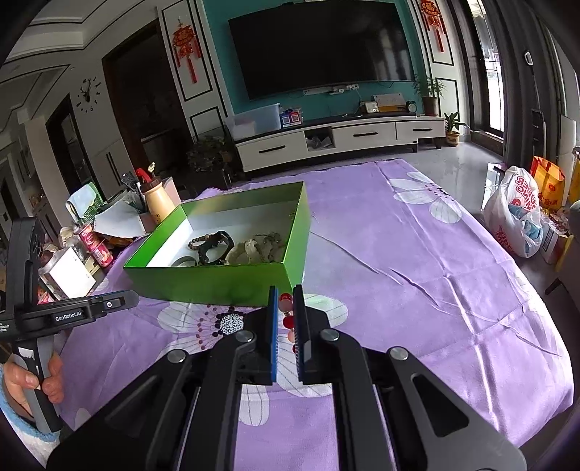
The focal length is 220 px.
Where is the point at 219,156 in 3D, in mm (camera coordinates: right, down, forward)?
(-641, -749, 1956)

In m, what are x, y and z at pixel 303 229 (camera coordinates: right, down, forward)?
(0.024, -0.008, 0.321)

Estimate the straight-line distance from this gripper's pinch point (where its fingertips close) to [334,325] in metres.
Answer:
0.12

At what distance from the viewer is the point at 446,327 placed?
17.5cm

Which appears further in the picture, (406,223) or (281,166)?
(281,166)

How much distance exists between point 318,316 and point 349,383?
0.04 metres

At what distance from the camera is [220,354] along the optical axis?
0.222 ft

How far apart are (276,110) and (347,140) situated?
26.18 inches

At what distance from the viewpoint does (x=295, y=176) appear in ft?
1.99

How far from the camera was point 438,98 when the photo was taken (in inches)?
63.70

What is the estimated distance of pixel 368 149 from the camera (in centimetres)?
184.8

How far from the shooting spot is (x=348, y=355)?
0.07m

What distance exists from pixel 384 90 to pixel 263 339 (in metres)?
2.40

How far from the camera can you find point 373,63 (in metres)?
1.54

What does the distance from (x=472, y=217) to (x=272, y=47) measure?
2.14 metres

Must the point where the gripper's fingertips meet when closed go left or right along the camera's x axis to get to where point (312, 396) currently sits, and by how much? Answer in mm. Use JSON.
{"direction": "right", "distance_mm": 22}

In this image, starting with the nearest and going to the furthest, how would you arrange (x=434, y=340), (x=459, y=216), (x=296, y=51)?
(x=434, y=340) < (x=459, y=216) < (x=296, y=51)

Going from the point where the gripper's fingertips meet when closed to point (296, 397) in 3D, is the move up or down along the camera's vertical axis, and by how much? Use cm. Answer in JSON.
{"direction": "down", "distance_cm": 11.3}

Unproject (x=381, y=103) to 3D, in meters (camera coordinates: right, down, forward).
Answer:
(0.932, -1.301, 1.777)

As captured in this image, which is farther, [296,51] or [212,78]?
[212,78]

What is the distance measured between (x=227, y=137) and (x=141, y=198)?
1.67 metres

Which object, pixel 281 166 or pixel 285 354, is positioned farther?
pixel 281 166

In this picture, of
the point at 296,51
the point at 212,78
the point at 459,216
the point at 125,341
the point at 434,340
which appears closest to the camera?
the point at 434,340

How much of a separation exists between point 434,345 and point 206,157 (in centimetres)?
216.7

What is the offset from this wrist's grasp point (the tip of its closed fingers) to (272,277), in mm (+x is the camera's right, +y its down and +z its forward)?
(-16, 7, 100)

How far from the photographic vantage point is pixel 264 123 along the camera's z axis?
1.73m

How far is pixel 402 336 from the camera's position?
18.8 centimetres
